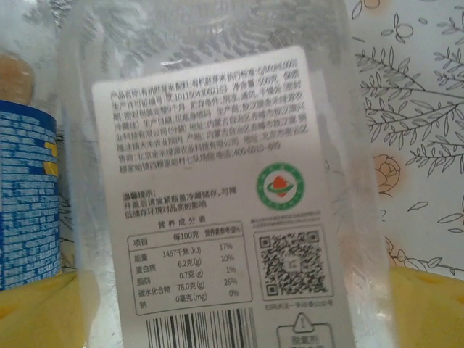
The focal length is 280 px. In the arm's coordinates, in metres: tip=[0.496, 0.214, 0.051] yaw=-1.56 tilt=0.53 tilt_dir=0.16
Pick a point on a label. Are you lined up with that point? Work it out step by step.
Label: pixel (225, 243)
Where the gripper would land: (237, 281)
Offset right in the image: about -0.002 m
Offset up in the image: about 0.016 m
Image right, in the arm's axes = (cos(yaw), sin(yaw)) = (cos(-1.56), sin(-1.56)) = (0.011, -1.000)
Image up, in the arm's axes = (-sin(yaw), cos(yaw)) = (1.000, 0.011)
Move = offset right * image right + offset up * image up = -0.002 * (0.011, -1.000) + 0.016 * (1.000, 0.011) = (0.016, 0.002) m
Target = tip + move = (0.496, 0.214) + (0.016, 0.002) = (0.512, 0.216) m
Distance to move = sqrt(0.016^2 + 0.002^2) = 0.016 m
Lined up (within 0.02 m)? 0.016 < 0.02, so yes
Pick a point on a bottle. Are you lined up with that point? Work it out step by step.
Bottle: pixel (218, 152)
Where the gripper would land: (237, 281)
Offset right in the image: about -0.003 m
Offset up in the image: about 0.040 m
Image right, in the arm's axes = (cos(yaw), sin(yaw)) = (cos(-1.56), sin(-1.56)) = (0.011, -1.000)
Image up, in the arm's axes = (-sin(yaw), cos(yaw)) = (1.000, 0.011)
Move = offset right * image right + offset up * image up = -0.003 * (0.011, -1.000) + 0.040 * (1.000, 0.011) = (0.040, 0.003) m
Target = tip + move = (0.496, 0.214) + (0.040, 0.003) = (0.536, 0.217) m
Distance to move = sqrt(0.040^2 + 0.003^2) = 0.040 m
Lined up (within 0.02 m)? 0.040 >= 0.02, so no
